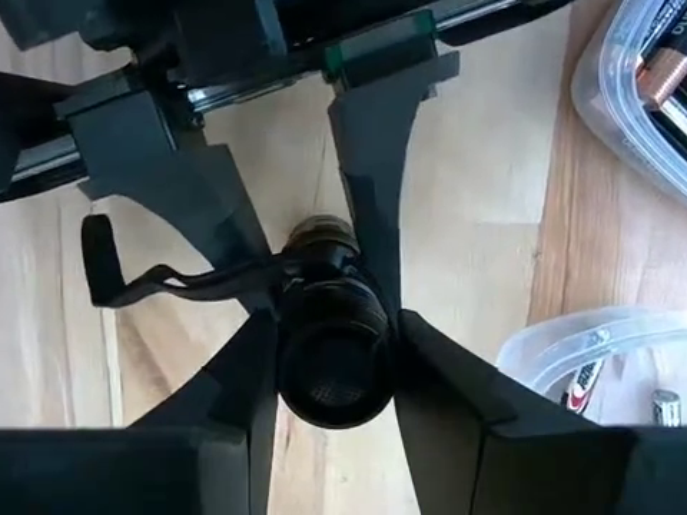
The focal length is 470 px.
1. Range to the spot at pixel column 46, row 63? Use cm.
16.9 cm.
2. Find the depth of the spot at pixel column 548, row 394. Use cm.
21.0 cm.
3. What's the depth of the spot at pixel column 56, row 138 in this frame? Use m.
0.101 m.
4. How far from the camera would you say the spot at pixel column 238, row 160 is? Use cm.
18.2 cm.
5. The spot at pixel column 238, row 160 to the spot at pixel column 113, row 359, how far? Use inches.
4.1 in.
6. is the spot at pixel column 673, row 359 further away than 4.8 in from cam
Yep.
